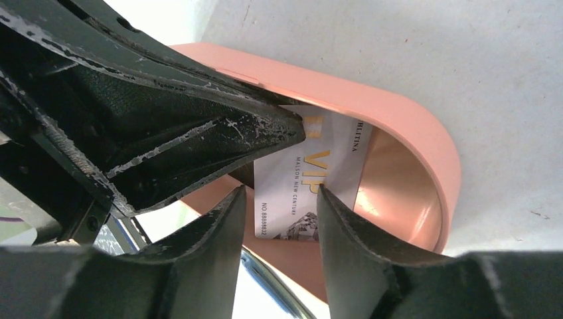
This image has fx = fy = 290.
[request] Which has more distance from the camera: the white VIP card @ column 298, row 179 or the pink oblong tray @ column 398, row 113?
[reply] the white VIP card
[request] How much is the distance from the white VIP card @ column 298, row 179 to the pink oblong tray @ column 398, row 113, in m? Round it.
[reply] 0.06 m
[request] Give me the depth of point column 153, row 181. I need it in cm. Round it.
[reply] 13 cm
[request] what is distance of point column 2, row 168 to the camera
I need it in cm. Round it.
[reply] 9 cm
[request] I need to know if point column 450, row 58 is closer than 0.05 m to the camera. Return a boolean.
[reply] false
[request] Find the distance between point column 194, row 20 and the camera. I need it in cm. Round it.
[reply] 18 cm
